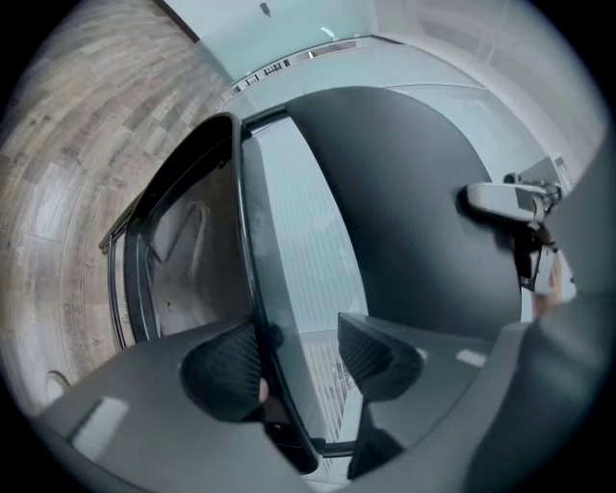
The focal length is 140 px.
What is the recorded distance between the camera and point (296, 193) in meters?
0.527

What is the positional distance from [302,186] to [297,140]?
263 millimetres

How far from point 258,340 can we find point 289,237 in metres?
0.440

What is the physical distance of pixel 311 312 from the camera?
0.452m

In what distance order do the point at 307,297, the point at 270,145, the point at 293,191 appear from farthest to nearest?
1. the point at 270,145
2. the point at 293,191
3. the point at 307,297

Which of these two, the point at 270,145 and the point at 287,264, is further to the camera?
the point at 270,145

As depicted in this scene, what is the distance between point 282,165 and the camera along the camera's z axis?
0.578 metres

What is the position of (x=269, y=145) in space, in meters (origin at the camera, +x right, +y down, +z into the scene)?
(-0.184, -0.501, 0.636)

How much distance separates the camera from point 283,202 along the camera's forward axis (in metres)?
0.542

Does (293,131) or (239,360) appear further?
(293,131)

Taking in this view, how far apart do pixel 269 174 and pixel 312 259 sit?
0.428 meters

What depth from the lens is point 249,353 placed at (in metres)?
0.069

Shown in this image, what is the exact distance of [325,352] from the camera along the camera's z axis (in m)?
0.452

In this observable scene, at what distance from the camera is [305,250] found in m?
0.481

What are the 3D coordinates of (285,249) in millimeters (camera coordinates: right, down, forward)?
(-71, 17, 510)

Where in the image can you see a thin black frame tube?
[253,259]

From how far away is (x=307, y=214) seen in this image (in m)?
0.497

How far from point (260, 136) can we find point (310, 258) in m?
0.741
